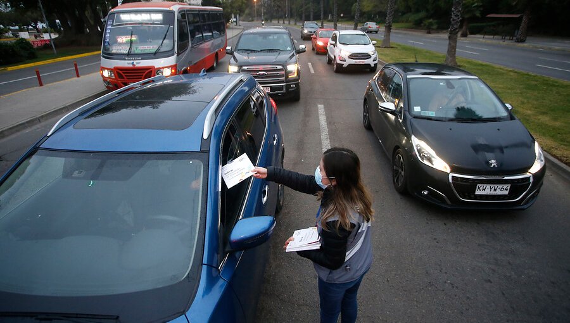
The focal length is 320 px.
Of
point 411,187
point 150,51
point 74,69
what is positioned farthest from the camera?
point 74,69

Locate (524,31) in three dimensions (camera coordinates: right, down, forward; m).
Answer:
(24.12, -13.07, 32.78)

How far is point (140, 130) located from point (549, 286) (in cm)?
411

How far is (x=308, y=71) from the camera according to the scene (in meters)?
16.0

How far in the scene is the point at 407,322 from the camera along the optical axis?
114 inches

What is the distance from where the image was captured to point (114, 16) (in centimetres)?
1051

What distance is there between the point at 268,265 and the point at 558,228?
3.71 meters

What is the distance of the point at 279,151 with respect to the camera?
14.1 ft

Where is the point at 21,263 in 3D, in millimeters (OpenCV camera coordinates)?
(-1560, 606, 1926)

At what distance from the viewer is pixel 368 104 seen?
24.3 feet

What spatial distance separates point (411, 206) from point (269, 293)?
2.51 metres

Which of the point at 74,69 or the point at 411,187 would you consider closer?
the point at 411,187

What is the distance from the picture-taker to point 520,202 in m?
4.15

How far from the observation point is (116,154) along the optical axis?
2277 mm

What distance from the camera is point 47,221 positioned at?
2.13 m

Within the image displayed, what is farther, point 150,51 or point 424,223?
point 150,51

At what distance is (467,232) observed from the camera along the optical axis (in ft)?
13.4

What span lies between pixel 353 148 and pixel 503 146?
9.03ft

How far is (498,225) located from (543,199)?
1.24 meters

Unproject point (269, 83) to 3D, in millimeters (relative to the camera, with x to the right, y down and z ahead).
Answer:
(-448, -2242, 9391)

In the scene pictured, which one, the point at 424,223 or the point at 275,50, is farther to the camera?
the point at 275,50

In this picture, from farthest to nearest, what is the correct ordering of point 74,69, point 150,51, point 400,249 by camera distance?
1. point 74,69
2. point 150,51
3. point 400,249

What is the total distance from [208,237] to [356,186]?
965 millimetres
